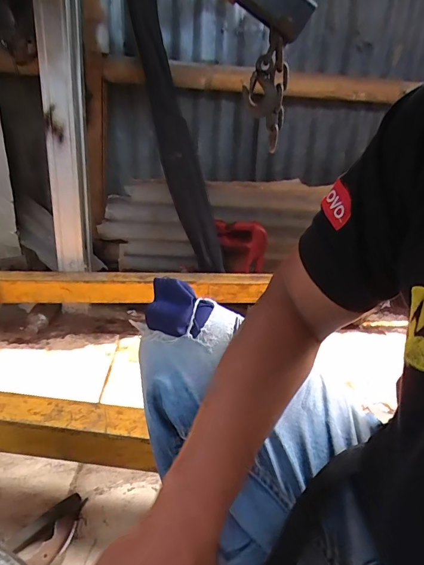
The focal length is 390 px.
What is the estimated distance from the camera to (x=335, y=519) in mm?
341

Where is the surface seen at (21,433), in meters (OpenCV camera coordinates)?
(-0.311, 0.247, 0.632)

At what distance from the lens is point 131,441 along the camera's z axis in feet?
2.043

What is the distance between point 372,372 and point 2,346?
1016 millimetres

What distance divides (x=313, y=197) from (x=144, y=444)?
99.9 cm

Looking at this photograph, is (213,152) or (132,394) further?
(213,152)

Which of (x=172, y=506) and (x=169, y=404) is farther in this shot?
(x=169, y=404)

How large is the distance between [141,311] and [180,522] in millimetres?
1033

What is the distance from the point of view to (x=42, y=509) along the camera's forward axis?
67.3cm

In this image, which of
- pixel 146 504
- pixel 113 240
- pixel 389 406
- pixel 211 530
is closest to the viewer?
pixel 211 530

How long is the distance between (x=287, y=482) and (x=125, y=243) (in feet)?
3.961

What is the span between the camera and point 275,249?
1.372m

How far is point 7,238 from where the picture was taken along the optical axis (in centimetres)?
142.3

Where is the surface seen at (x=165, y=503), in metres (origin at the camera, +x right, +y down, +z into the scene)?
(-0.034, 0.160, 0.281)

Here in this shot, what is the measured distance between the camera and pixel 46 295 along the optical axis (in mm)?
1120

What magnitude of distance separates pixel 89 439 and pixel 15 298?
62.5 centimetres

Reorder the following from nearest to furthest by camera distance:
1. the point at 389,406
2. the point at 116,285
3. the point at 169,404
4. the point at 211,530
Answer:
the point at 211,530 < the point at 169,404 < the point at 389,406 < the point at 116,285

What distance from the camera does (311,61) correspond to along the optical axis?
125.8cm

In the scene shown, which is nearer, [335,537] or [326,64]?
[335,537]

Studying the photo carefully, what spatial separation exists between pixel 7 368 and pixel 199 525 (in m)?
0.954

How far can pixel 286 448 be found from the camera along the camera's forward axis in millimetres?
385

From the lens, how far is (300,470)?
372 mm

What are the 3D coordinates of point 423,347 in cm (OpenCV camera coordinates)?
(13.6, 4.2, 24.9)
